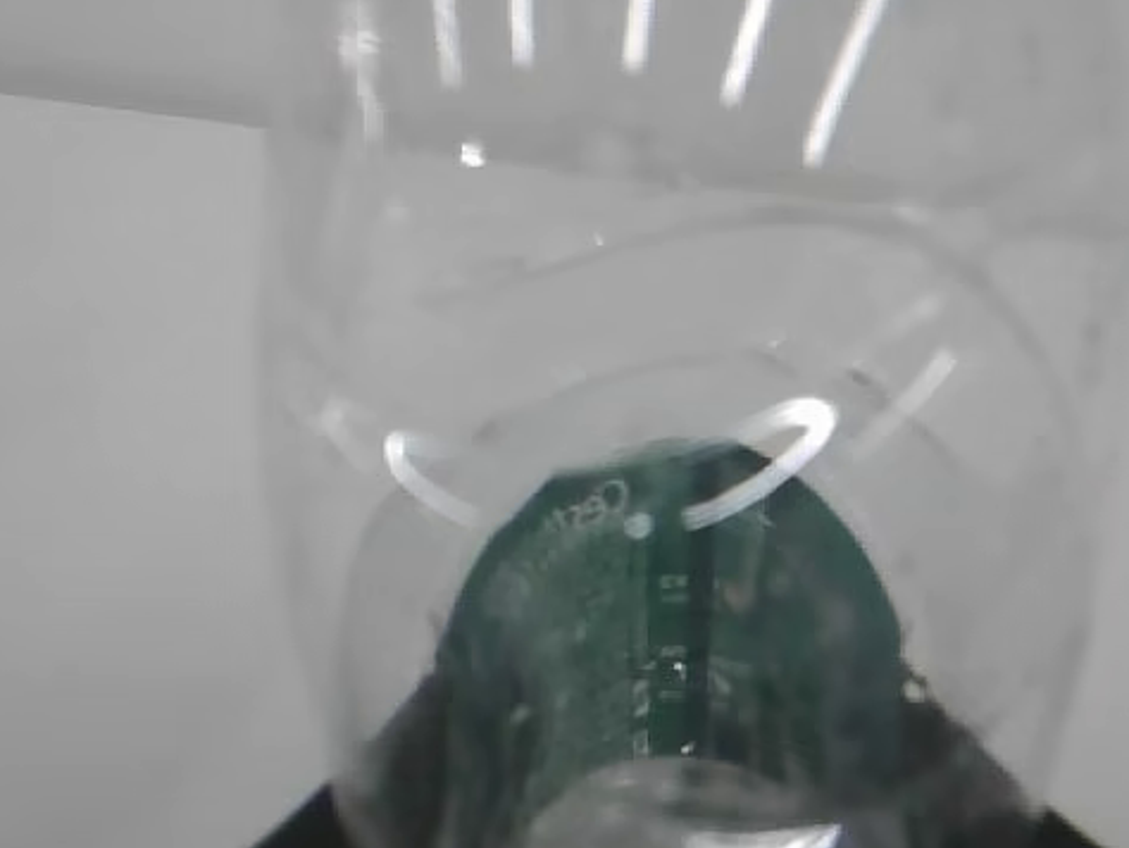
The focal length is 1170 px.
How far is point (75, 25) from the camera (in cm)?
40.9
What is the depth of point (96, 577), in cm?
23.4
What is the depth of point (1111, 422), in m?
0.276
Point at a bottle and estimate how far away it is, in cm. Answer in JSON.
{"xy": [696, 301], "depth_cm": 33.0}
